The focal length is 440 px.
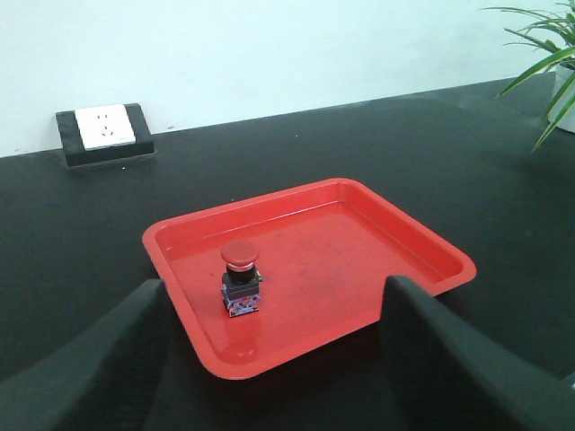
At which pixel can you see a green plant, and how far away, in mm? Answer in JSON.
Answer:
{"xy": [547, 63], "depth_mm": 844}

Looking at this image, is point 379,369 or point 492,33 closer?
point 379,369

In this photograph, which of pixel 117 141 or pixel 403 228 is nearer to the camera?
pixel 403 228

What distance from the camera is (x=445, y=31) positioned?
1142 millimetres

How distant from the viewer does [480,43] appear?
122.4cm

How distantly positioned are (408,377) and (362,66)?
1043 millimetres

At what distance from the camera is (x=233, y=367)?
1.238 feet

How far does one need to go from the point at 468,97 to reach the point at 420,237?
2.450 ft

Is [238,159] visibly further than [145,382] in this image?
Yes

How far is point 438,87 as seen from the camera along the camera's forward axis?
1226 mm

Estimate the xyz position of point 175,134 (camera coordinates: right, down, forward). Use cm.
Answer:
(-20.6, -12.4, 89.3)

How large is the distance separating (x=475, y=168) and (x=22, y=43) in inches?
31.13

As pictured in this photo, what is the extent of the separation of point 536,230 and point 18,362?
65.1cm

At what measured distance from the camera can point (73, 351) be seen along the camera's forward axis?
81mm

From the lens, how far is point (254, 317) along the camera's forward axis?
1.525 ft

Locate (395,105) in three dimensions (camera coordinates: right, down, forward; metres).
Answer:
(0.288, -0.222, 1.091)

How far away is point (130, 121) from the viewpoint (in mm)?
809

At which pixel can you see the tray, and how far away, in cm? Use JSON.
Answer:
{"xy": [431, 255], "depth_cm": 54.9}

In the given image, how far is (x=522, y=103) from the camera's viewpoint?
3.701 feet
